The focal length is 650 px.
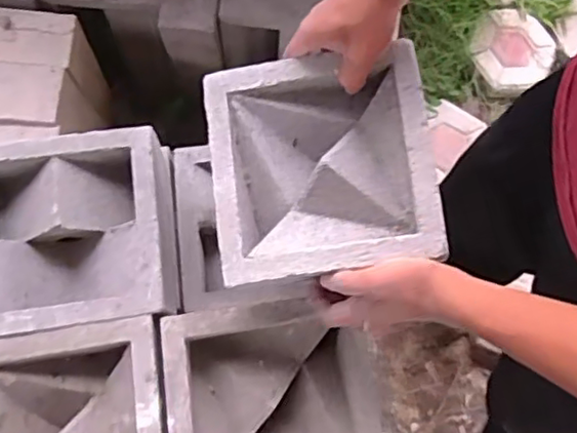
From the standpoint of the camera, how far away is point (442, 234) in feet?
1.831

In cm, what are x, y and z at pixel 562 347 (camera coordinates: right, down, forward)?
(18.7, 8.8, 44.5)

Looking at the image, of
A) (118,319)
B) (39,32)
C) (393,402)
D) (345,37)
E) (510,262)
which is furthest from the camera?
(393,402)

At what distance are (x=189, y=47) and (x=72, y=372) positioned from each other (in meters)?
0.608

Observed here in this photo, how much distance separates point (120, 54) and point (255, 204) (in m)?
0.641

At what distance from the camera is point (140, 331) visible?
664 millimetres

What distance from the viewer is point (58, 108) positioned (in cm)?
102.2

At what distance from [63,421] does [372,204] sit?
37.9 cm

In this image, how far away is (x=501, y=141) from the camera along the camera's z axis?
2.317 feet

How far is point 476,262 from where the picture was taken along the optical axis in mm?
822

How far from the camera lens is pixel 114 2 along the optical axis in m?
1.053

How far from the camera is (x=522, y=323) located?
0.476m

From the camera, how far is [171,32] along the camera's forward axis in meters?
1.061

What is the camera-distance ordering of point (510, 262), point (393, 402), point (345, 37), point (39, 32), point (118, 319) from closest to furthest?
point (345, 37) → point (118, 319) → point (510, 262) → point (39, 32) → point (393, 402)

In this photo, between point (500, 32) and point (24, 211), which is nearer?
point (24, 211)

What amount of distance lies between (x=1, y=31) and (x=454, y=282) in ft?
2.739

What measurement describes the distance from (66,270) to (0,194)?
0.382 feet

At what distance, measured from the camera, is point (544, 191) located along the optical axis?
77.7 cm

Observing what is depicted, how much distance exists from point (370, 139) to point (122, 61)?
70.6 cm

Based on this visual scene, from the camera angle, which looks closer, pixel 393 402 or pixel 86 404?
pixel 86 404

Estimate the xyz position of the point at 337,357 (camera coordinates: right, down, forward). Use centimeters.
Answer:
(5.4, 14.7, 70.6)

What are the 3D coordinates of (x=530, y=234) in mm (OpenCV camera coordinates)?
(301, 21, 801)

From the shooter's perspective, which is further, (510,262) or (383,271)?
(510,262)
